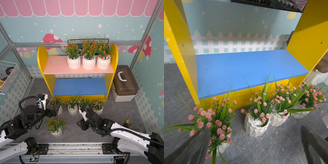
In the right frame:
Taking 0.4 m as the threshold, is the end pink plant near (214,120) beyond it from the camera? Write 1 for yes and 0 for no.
0
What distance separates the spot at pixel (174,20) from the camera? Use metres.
0.168 m
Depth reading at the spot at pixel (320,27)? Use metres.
0.355 m
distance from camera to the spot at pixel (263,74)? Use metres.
0.370 m
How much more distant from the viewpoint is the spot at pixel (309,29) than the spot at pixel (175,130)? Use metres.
0.056 m
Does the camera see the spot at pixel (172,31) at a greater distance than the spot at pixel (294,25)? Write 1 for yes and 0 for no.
0
